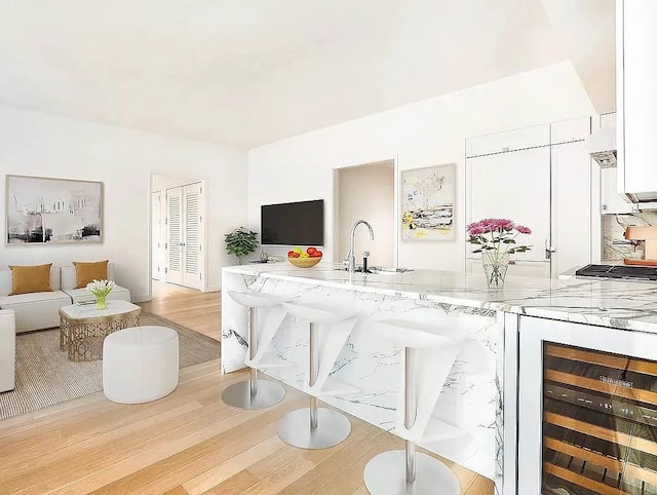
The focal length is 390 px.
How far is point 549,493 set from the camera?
4.31ft

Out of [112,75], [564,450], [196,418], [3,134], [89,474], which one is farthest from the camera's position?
[3,134]

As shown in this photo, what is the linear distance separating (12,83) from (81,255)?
239 cm

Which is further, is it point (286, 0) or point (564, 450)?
point (286, 0)

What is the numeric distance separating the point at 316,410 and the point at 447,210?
10.0ft

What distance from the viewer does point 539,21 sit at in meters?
3.01

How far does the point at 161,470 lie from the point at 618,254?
156 inches

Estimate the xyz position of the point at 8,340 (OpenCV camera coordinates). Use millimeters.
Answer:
(-2212, 643, 2680)

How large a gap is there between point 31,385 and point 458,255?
4.20 meters

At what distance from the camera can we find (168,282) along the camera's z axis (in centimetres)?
848

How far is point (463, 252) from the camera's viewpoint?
4.47 meters

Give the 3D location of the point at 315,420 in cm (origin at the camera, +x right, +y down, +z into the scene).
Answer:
(-8, 102, 229)

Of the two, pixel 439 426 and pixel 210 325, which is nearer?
pixel 439 426

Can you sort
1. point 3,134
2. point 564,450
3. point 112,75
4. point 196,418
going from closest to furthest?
point 564,450
point 196,418
point 112,75
point 3,134

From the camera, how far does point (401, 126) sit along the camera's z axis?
507cm

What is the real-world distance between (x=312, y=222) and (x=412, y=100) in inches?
96.0

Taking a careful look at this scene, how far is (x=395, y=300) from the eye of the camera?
2168 mm

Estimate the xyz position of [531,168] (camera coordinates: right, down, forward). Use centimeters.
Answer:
(203, -79, 388)

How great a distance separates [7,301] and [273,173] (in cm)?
428

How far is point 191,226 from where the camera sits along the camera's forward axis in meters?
7.71

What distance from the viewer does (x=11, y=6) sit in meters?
2.90

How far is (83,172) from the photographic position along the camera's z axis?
5.70 meters

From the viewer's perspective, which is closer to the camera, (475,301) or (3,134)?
(475,301)
